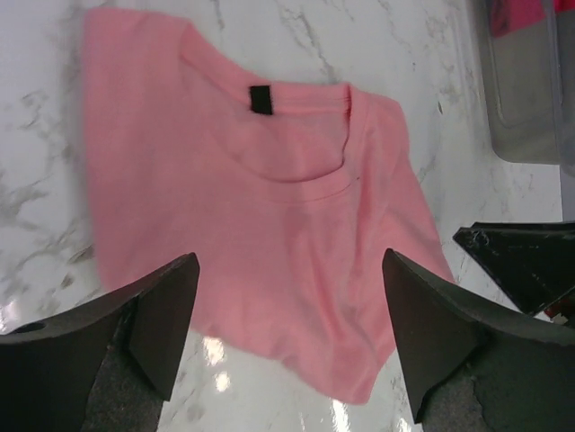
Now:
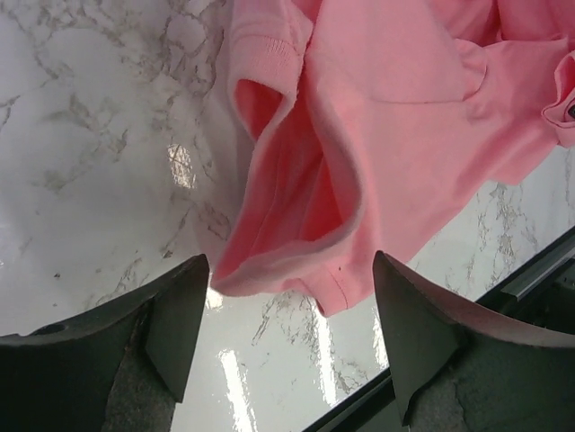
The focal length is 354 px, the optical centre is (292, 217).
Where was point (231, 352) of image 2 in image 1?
out of view
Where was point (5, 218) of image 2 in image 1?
out of view
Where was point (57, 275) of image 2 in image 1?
out of view
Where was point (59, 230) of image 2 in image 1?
out of view
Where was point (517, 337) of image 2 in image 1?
on the gripper
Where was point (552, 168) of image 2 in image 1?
hidden
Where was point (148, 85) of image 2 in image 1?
hidden
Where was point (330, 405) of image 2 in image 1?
out of view
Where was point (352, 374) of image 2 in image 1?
out of view
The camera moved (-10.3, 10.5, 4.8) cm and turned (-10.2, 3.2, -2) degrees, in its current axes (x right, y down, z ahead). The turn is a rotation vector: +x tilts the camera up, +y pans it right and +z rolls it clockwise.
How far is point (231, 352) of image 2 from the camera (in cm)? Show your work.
In image 1: out of view, so can't triangulate
Depth by eye ≈ 20.1 cm
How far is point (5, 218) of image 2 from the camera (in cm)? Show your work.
In image 1: out of view, so can't triangulate
Depth by eye ≈ 13.1 cm
